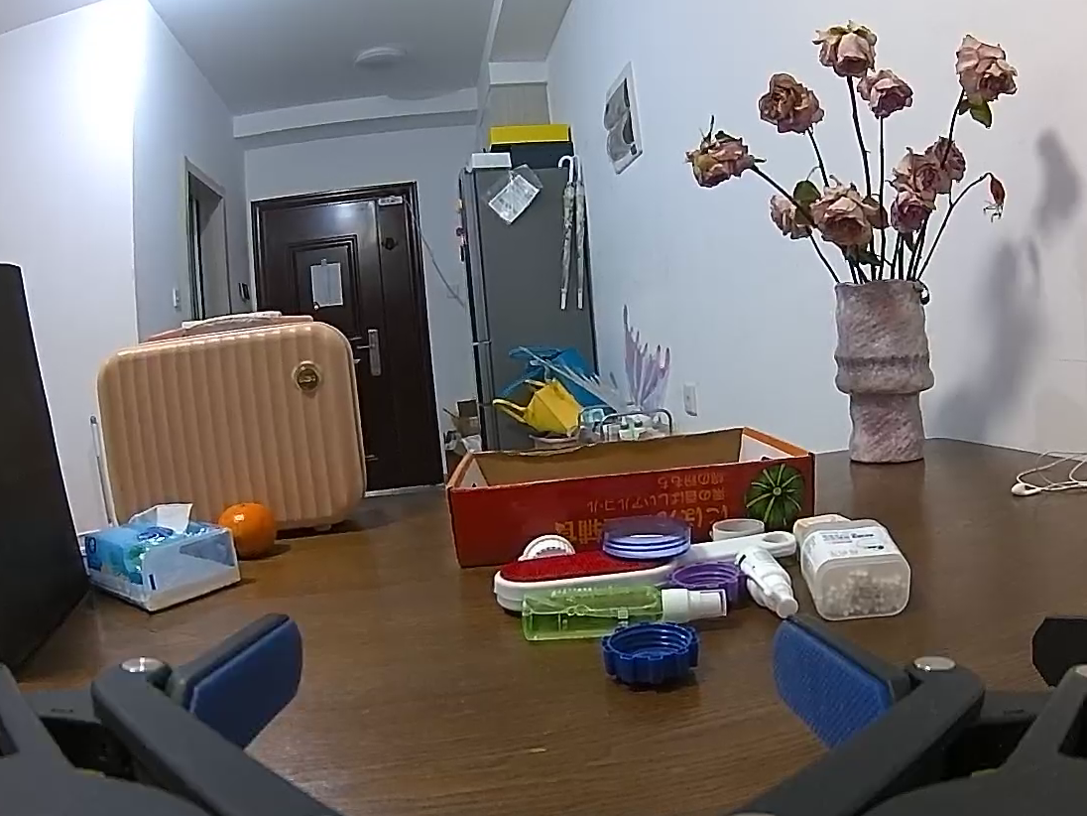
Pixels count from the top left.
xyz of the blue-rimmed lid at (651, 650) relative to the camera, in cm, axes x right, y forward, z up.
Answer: (6.2, 39.8, -11.9)
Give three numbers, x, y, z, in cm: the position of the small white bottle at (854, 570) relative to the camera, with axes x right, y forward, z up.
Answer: (20.1, 43.7, -8.5)
